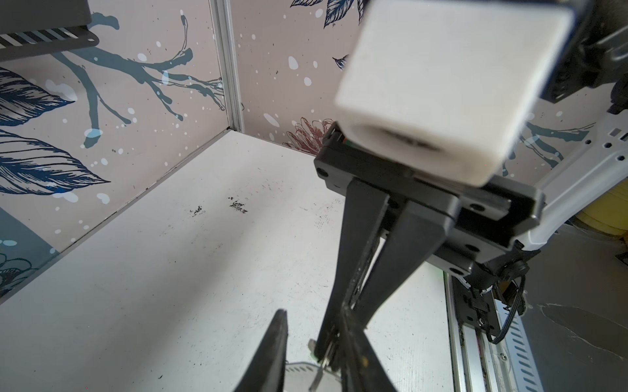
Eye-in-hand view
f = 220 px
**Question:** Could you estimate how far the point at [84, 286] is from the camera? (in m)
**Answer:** 0.382 m.

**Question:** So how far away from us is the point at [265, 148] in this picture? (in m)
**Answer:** 0.731 m.

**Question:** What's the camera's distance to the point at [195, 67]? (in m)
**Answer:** 0.622 m.

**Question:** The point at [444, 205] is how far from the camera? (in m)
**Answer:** 0.092 m.

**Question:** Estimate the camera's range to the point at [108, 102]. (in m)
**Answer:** 0.456 m.

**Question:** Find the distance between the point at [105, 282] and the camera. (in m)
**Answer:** 0.392 m.

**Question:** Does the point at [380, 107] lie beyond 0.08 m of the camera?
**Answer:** No.

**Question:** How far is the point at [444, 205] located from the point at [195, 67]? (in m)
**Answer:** 0.734 m.

